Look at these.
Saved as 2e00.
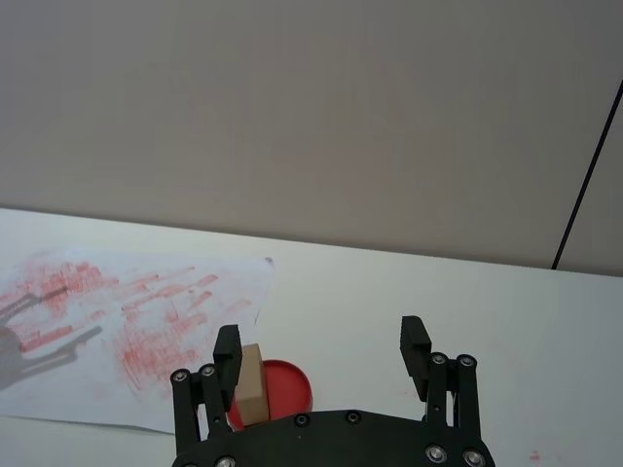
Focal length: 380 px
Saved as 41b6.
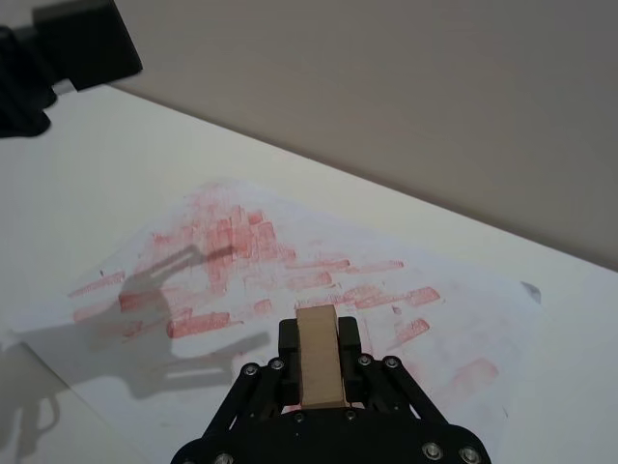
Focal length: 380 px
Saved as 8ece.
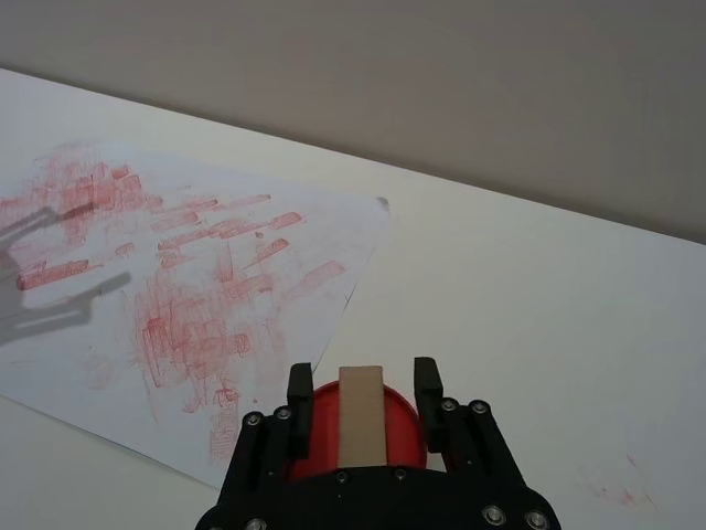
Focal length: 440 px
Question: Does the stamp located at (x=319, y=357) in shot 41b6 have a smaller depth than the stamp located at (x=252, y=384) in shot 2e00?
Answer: Yes

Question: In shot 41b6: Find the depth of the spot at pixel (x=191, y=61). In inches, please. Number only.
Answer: 16.2

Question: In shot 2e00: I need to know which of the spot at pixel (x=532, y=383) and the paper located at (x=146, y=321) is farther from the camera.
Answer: paper located at (x=146, y=321)

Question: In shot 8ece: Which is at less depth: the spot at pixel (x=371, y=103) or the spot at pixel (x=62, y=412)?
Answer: spot at pixel (x=62, y=412)

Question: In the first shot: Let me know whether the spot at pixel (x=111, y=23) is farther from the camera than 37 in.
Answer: No

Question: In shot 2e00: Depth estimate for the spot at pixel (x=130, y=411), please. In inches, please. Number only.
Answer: 11.5

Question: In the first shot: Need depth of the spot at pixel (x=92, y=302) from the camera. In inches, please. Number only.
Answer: 15.1

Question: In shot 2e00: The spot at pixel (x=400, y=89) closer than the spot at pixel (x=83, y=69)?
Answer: Yes

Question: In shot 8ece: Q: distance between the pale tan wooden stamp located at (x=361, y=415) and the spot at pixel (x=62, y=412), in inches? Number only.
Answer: 6.5

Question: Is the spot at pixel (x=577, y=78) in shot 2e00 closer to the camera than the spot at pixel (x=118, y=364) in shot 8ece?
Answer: No

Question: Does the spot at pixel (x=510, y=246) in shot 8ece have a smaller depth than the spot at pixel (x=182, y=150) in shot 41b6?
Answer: Yes

